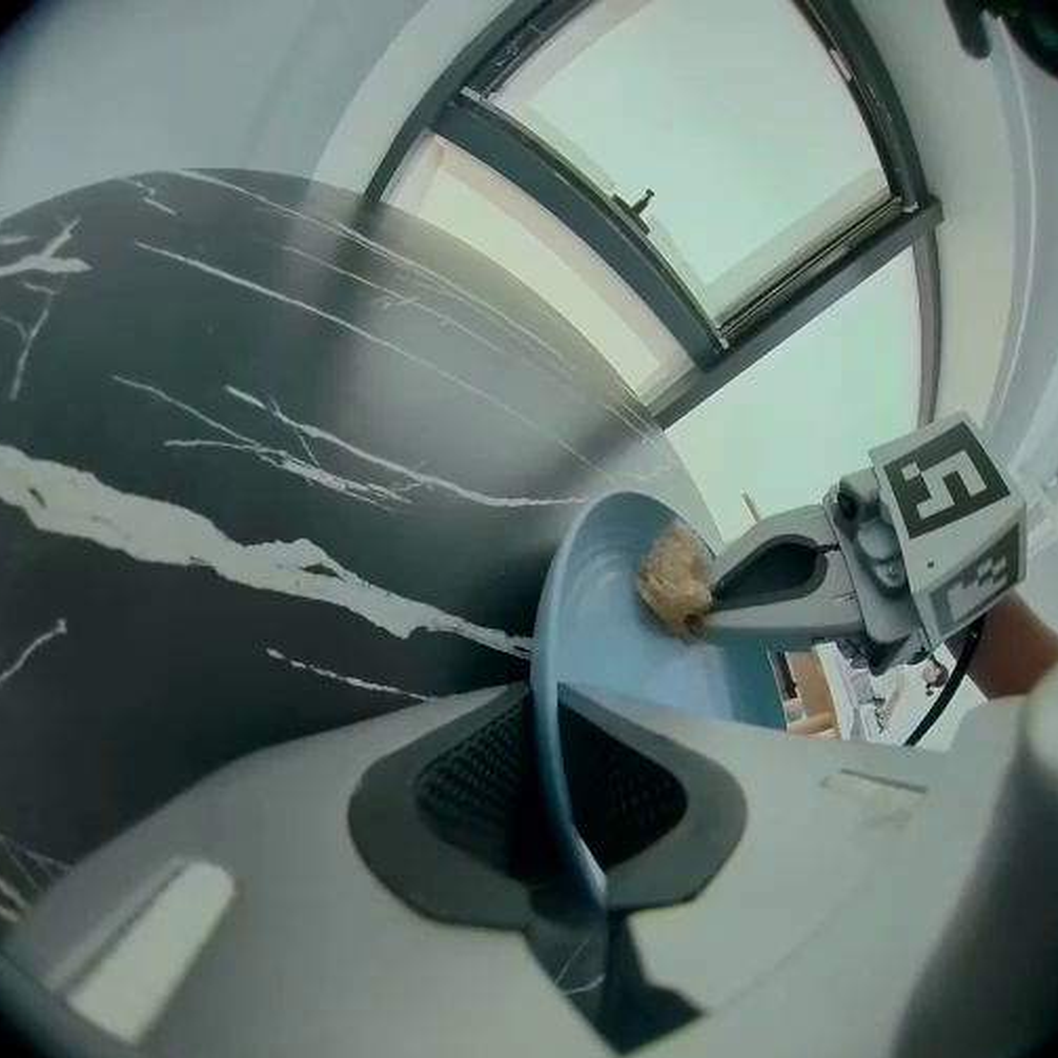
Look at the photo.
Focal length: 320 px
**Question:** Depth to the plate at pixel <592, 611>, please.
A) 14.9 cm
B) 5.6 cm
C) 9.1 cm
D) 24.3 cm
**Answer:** A

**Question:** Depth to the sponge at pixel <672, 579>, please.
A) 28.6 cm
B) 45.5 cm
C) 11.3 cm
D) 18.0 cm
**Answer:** D

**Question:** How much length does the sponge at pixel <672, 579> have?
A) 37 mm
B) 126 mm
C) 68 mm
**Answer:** C

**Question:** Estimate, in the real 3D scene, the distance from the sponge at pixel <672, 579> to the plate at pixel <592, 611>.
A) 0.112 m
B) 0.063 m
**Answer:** B

